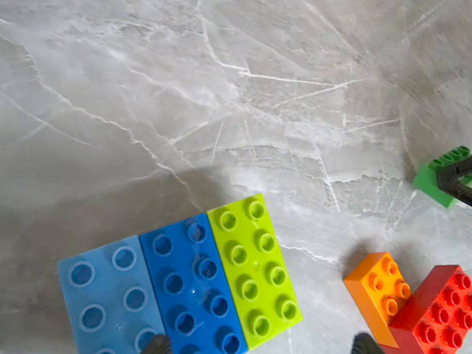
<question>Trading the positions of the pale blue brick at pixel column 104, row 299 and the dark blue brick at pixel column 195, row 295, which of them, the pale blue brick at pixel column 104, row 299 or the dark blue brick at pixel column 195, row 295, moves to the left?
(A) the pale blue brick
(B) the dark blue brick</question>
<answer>(B) the dark blue brick</answer>
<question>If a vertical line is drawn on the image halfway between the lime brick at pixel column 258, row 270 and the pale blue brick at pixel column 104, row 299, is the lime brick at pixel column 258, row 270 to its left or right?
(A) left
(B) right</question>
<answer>(B) right</answer>
